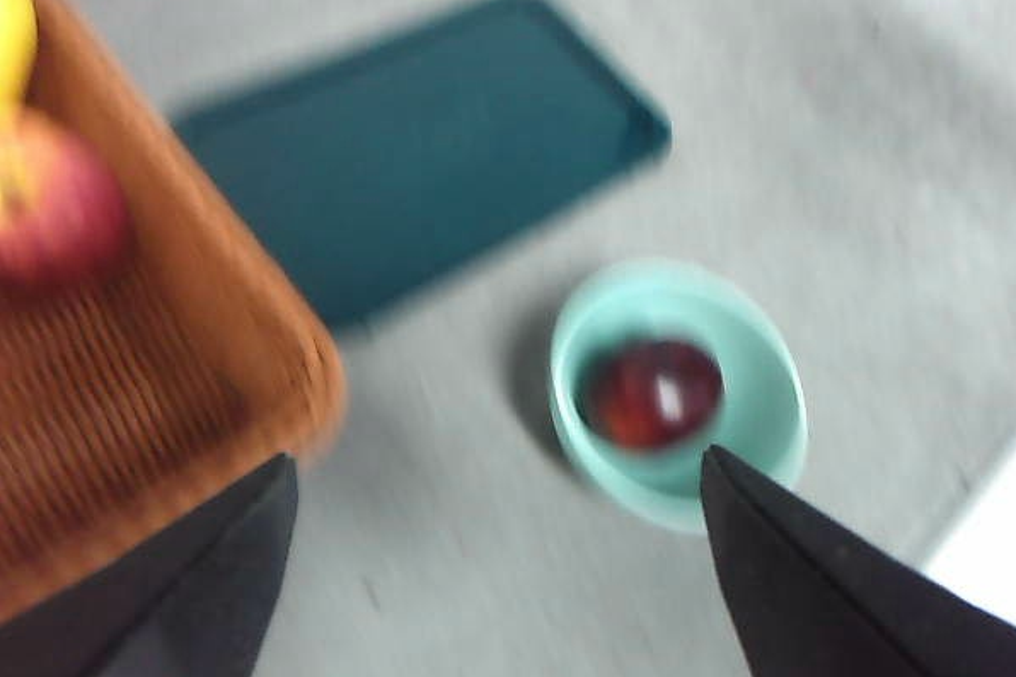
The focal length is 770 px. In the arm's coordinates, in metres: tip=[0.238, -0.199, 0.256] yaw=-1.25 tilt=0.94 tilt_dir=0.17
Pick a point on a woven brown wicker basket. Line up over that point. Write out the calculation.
Woven brown wicker basket: pixel (111, 403)
Spot straight below the gripper: (394, 663)
Error right in the picture ≈ -0.128 m
Error up in the picture ≈ 0.096 m
Picture right, in the arm's axes = (cos(yaw), sin(yaw)) = (cos(-1.25), sin(-1.25)) = (0.315, -0.949)
Picture up, in the arm's axes = (-sin(yaw), cos(yaw)) = (0.949, 0.315)
Move = error right × picture right + error up × picture up = -0.128 × (0.315, -0.949) + 0.096 × (0.949, 0.315) = (0.051, 0.152) m
New position = tip + move = (0.238, -0.199) + (0.051, 0.152) = (0.289, -0.047) m
Distance to move = √(0.051² + 0.152²) = 0.160 m
Lined up to begin with (within 0.02 m)? 0.160 ≥ 0.02, so no
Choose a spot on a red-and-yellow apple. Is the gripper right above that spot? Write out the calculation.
Red-and-yellow apple: pixel (36, 207)
Spot straight below the gripper: (394, 663)
Error right in the picture ≈ -0.152 m
Error up in the picture ≈ 0.144 m
Picture right, in the arm's axes = (cos(yaw), sin(yaw)) = (cos(-1.25), sin(-1.25)) = (0.315, -0.949)
Picture up, in the arm's axes = (-sin(yaw), cos(yaw)) = (0.949, 0.315)
Move = error right × picture right + error up × picture up = -0.152 × (0.315, -0.949) + 0.144 × (0.949, 0.315) = (0.089, 0.190) m
New position = tip + move = (0.238, -0.199) + (0.089, 0.190) = (0.327, -0.009) m
Distance to move = √(0.089² + 0.190²) = 0.210 m
Lined up (within 0.02 m)? 0.210 ≥ 0.02, so no
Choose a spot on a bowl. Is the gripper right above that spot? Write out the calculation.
Bowl: pixel (650, 297)
Spot straight below the gripper: (394, 663)
Error right in the picture ≈ 0.113 m
Error up in the picture ≈ 0.164 m
Picture right, in the arm's axes = (cos(yaw), sin(yaw)) = (cos(-1.25), sin(-1.25)) = (0.315, -0.949)
Picture up, in the arm's axes = (-sin(yaw), cos(yaw)) = (0.949, 0.315)
Move = error right × picture right + error up × picture up = 0.113 × (0.315, -0.949) + 0.164 × (0.949, 0.315) = (0.191, -0.056) m
New position = tip + move = (0.238, -0.199) + (0.191, -0.056) = (0.429, -0.255) m
Distance to move = √(0.191² + (-0.056)²) = 0.199 m
Lined up (within 0.02 m)? 0.199 ≥ 0.02, so no
